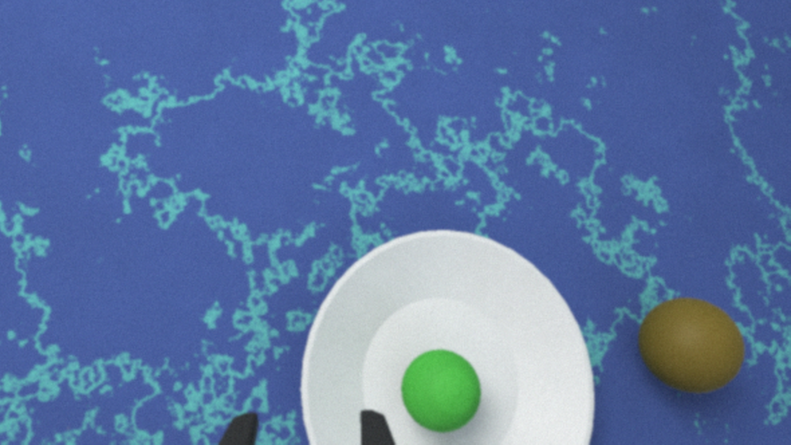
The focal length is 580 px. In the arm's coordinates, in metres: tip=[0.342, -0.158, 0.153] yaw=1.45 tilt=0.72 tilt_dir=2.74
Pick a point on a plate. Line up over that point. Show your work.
Plate: pixel (461, 316)
Where the gripper would land if lowered vertically: (251, 392)
Error right in the picture ≈ 0.123 m
Error up in the picture ≈ 0.039 m
Picture right, in the arm's axes = (cos(yaw), sin(yaw)) = (cos(1.45), sin(1.45)) = (0.121, 0.993)
Picture up, in the arm's axes = (-sin(yaw), cos(yaw)) = (-0.993, 0.121)
Move = error right · picture right + error up · picture up = 0.123 · (0.121, 0.993) + 0.039 · (-0.993, 0.121) = (-0.024, 0.127) m
Goal = tip + move = (0.342, -0.158) + (-0.024, 0.127) = (0.318, -0.031) m
Length of the move = √((-0.024)² + 0.127²) = 0.129 m
Already lined up (within 0.02 m)? 0.129 ≥ 0.02, so no
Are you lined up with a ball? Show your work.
Ball: pixel (441, 390)
Where the gripper would land if lowered vertically: (251, 392)
Error right in the picture ≈ 0.091 m
Error up in the picture ≈ -0.001 m
Picture right, in the arm's axes = (cos(yaw), sin(yaw)) = (cos(1.45), sin(1.45)) = (0.121, 0.993)
Picture up, in the arm's axes = (-sin(yaw), cos(yaw)) = (-0.993, 0.121)
Move = error right · picture right + error up · picture up = 0.091 · (0.121, 0.993) + (-0.001) · (-0.993, 0.121) = (0.012, 0.090) m
Goal = tip + move = (0.342, -0.158) + (0.012, 0.090) = (0.354, -0.068) m
Length of the move = √(0.012² + 0.090²) = 0.091 m
Lined up (within 0.02 m)? 0.091 ≥ 0.02, so no
